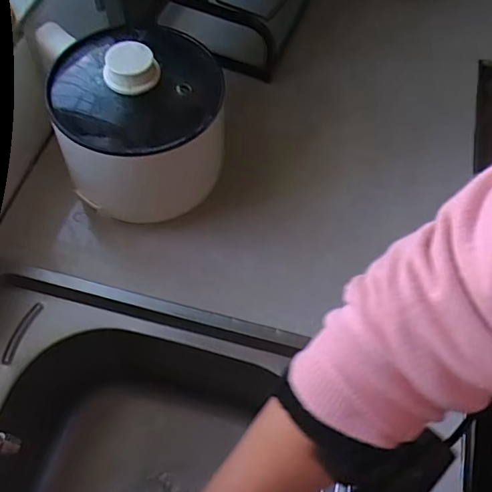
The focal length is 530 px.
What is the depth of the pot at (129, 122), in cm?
53.8
